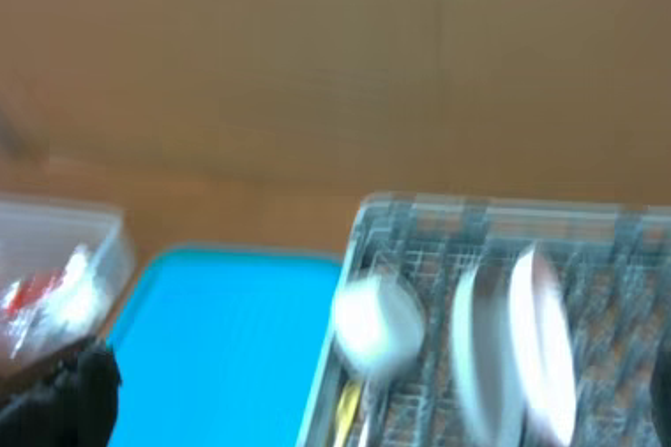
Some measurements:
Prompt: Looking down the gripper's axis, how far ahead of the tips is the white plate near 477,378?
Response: 30.1 centimetres

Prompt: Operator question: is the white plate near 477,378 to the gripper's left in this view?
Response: No

